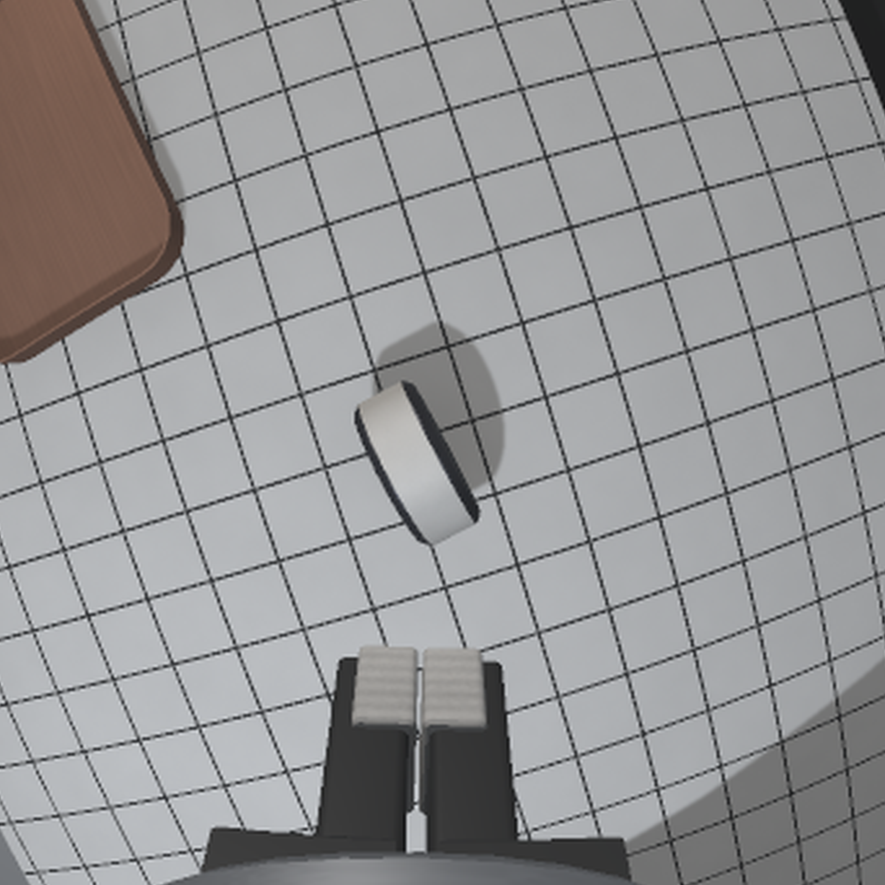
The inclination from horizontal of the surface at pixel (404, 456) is 13 deg.
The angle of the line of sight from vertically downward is 5 deg.
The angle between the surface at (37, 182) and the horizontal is 0 deg.
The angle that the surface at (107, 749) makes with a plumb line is 90 deg.
